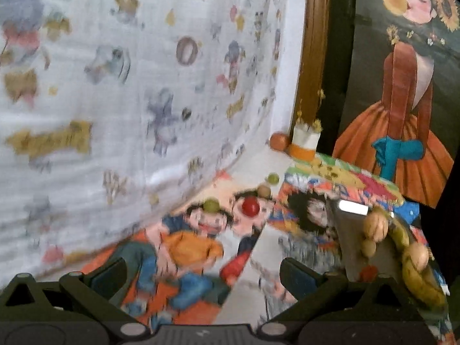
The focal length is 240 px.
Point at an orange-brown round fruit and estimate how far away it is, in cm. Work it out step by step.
Position in the image: (278, 141)
Opposite edges: (269, 138), (289, 144)
Size in the image = √((289 − 269)² + (144 − 138)²) = 21 px
Real size ≈ 6.6 cm
Distance = focal length × real size ÷ size in the image = 240 × 6.6 ÷ 21 = 75.4 cm
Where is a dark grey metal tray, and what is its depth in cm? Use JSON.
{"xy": [349, 235], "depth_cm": 37.1}
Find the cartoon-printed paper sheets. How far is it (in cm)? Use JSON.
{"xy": [182, 252], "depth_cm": 30.3}
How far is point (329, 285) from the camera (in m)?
0.083
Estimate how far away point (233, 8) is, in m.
0.270
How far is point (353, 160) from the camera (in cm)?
87.9
